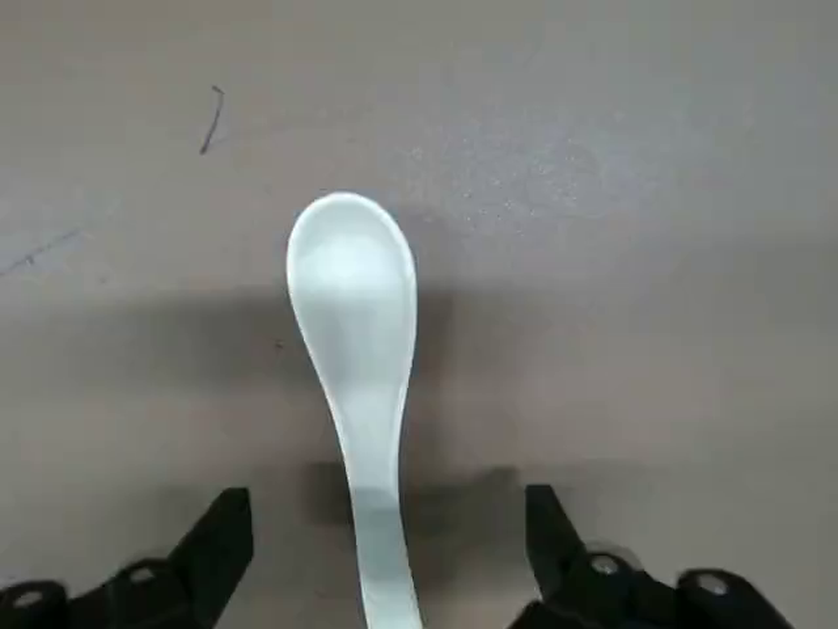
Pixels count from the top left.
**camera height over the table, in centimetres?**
15.5cm

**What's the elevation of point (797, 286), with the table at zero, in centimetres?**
0.0cm

